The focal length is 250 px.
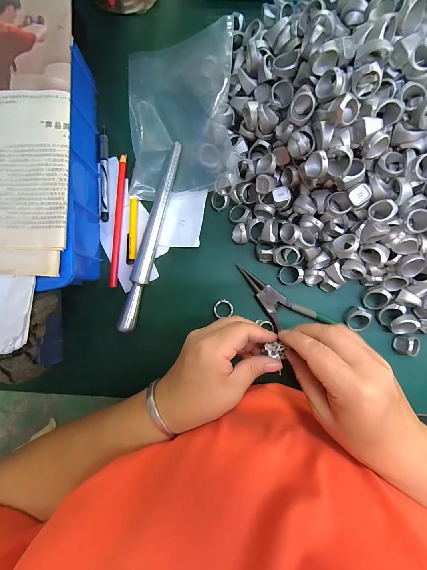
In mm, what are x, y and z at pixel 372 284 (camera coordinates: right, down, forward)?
(194, 0, 301)

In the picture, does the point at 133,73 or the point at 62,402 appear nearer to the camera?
the point at 133,73

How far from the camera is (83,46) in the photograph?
0.318 meters

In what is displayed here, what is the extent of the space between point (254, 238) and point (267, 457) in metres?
0.221

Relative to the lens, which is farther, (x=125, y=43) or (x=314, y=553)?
(x=125, y=43)

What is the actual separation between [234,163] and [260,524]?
1.046ft

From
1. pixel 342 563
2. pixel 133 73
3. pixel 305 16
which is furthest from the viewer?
pixel 133 73

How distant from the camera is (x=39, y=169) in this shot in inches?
8.52

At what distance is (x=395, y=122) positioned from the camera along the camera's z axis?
0.802 feet

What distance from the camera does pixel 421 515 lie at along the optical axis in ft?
0.554

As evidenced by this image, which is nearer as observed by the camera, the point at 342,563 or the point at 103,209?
the point at 342,563

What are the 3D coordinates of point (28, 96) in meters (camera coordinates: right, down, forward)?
(-0.160, -0.164, 0.214)

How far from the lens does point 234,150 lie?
0.286 metres

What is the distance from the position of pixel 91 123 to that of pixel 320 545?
17.53 inches

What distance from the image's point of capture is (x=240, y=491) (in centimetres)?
16.2

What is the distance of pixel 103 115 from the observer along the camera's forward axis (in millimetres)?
320

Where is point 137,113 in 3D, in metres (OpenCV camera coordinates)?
(-0.097, -0.218, 0.314)

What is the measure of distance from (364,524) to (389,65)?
38.1 cm

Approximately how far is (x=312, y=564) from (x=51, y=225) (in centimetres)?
30.2

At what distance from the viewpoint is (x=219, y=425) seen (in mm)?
209

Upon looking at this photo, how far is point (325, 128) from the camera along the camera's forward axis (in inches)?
9.04

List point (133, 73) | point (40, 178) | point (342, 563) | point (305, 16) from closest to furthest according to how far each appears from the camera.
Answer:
point (342, 563) < point (40, 178) < point (305, 16) < point (133, 73)

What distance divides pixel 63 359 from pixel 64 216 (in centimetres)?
18.2
